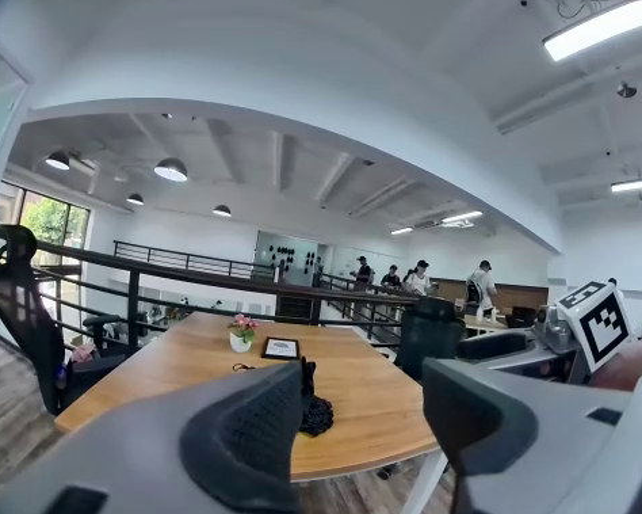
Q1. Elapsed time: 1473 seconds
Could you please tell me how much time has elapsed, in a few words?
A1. 1473 seconds

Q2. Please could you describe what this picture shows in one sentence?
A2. A gripper's jaws reach over a wooden table holding a small potted plant and a few dark items, in a bright white room with black railings and several people in the background.

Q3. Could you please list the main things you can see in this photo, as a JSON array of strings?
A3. ["wooden table", "pink flowers in a white pot", "dark-framed flat item", "black bunched-up object", "office chairs", "black railing", "people", "ceiling lights", "black-and-white square marker", "gripper jaws", "window"]

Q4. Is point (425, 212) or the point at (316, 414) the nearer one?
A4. The point at (316, 414).

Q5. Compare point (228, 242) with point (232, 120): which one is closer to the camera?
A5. Point (232, 120).

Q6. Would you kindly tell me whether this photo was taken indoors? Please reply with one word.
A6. Yes

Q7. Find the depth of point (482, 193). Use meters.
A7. 1.72 metres.

